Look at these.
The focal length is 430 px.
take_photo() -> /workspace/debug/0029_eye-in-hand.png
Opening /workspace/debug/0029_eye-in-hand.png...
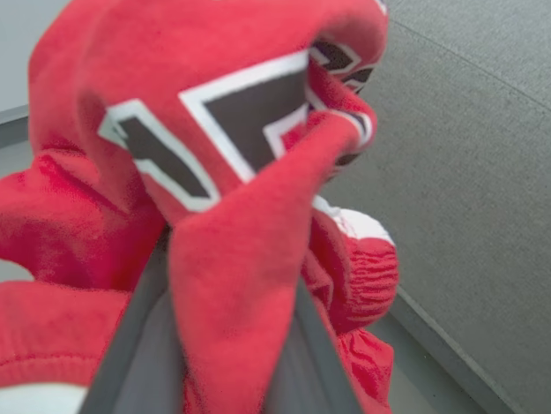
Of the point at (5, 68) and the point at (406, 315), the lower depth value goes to the point at (406, 315).
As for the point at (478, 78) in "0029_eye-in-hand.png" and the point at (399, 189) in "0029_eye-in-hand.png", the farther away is the point at (399, 189) in "0029_eye-in-hand.png".
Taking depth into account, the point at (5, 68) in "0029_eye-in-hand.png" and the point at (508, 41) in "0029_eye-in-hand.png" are 25 in apart.
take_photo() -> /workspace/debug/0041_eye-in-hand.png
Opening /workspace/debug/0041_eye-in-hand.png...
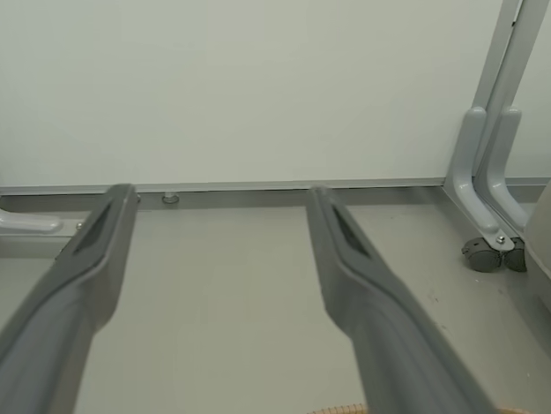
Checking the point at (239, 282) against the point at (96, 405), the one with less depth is the point at (96, 405).
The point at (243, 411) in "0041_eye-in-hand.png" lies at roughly 24 in from the camera.
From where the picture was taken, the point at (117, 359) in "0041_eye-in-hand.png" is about 26 in away.
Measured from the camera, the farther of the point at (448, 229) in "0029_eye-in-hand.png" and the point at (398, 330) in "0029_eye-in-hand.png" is the point at (398, 330) in "0029_eye-in-hand.png".
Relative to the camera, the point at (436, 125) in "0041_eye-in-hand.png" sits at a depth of 37 in.
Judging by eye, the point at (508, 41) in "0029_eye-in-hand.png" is 15 in from the camera.
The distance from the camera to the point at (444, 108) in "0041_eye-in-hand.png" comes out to 36 in.
